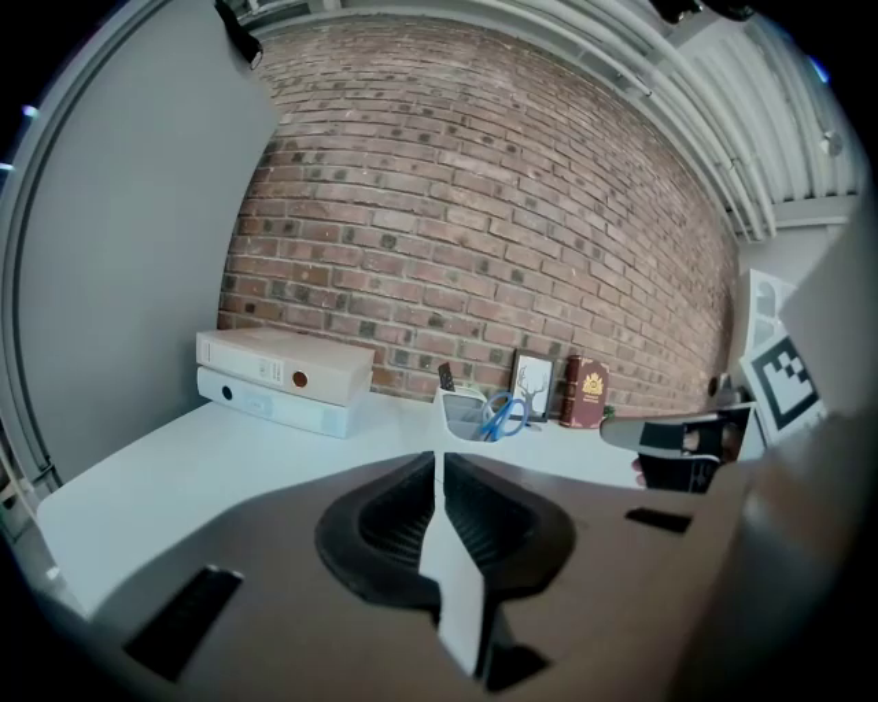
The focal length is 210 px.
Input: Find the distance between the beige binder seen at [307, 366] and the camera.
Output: 286 millimeters
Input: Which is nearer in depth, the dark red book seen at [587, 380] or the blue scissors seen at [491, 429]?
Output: the blue scissors
